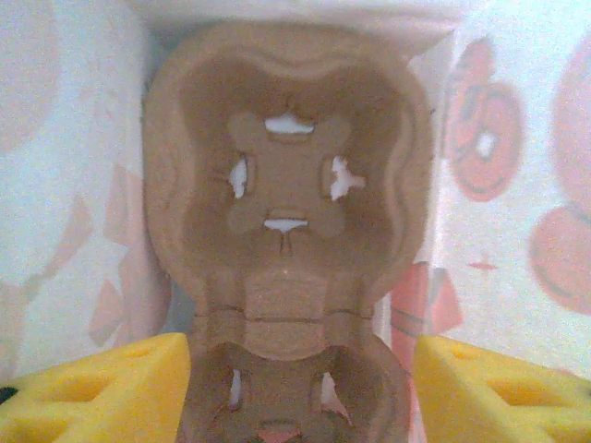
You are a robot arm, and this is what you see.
**I need the distance from the fingertips to the pulp cup carrier at (287, 176). (in centimeters) Round it.**
10

